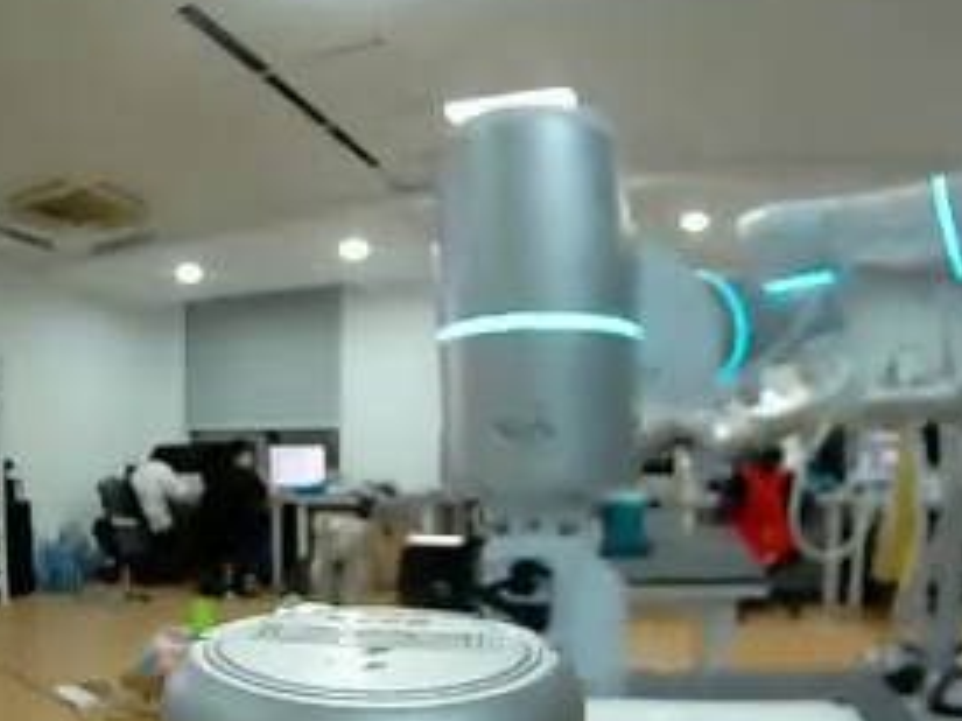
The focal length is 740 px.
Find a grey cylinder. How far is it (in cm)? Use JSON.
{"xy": [533, 239], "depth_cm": 32.0}
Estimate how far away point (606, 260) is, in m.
0.327
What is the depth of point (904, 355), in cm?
191.7
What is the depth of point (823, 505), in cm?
449.3
